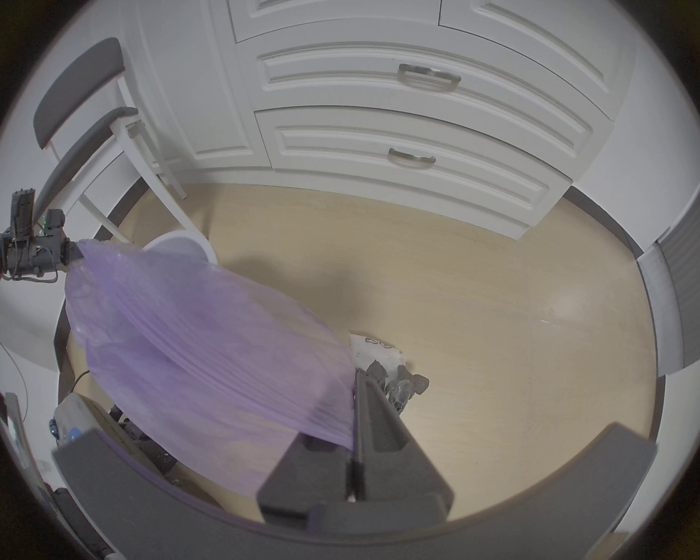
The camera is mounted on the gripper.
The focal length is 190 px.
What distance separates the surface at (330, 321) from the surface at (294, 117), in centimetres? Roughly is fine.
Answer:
48cm
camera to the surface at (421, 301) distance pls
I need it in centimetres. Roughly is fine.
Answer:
40cm
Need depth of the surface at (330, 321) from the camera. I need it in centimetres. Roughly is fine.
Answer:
39cm
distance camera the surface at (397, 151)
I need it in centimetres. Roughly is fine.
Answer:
38cm
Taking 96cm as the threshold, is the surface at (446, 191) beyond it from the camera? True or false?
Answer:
False
